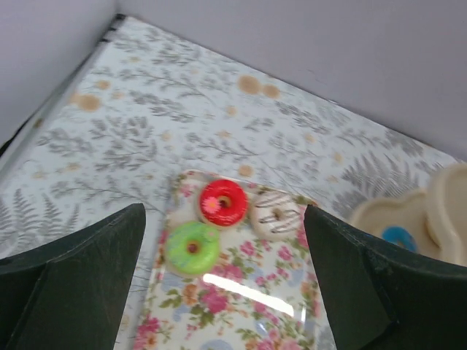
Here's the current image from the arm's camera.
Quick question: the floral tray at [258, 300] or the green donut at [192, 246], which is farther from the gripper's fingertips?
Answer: The floral tray
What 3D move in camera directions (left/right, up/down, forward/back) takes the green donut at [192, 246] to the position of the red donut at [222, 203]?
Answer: Right: 1.4 inches, then up: 1.9 inches, then forward: 1.4 inches
